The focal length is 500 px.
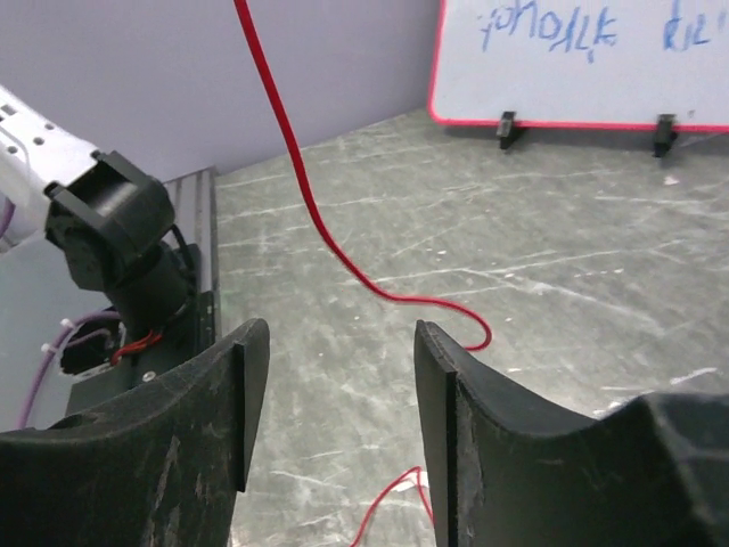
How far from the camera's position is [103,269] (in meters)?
0.368

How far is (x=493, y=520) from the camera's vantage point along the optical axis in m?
0.065

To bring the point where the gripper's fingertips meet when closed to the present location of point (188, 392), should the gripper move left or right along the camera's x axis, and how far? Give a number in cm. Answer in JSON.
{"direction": "left", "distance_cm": 2.4}

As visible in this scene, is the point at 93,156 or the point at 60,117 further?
the point at 60,117

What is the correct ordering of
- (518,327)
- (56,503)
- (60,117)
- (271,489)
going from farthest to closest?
1. (60,117)
2. (518,327)
3. (271,489)
4. (56,503)

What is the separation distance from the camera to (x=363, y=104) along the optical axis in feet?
2.282

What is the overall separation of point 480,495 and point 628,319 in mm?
328

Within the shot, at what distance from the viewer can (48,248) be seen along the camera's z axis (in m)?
0.627

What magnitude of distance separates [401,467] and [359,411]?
0.052 meters

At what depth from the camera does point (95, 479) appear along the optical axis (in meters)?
0.053

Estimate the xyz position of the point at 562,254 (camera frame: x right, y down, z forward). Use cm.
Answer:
(16.6, -1.6, 41.5)

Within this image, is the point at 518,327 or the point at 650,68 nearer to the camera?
the point at 518,327

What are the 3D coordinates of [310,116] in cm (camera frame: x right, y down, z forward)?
(-7.6, -21.8, 68.7)

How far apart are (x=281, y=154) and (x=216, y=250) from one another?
206 mm

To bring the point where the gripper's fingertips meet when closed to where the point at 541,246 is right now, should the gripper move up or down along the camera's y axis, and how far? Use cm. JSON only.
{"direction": "up", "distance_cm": 4.1}

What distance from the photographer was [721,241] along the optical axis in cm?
38.7

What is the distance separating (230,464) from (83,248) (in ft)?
1.025

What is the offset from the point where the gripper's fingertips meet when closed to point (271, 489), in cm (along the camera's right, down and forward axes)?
(-5.2, 12.0, 16.6)

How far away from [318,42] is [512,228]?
36.8 cm

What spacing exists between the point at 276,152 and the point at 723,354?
1.876 ft

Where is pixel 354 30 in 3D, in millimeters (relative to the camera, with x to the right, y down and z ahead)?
(-13, -316, 637)

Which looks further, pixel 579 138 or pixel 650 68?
pixel 579 138

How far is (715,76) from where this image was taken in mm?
441

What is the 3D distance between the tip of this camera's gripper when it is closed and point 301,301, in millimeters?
299

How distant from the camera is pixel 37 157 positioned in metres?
0.348

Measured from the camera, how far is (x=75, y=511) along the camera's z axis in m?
0.054

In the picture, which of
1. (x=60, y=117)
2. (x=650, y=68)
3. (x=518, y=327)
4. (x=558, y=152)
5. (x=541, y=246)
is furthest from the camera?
(x=60, y=117)
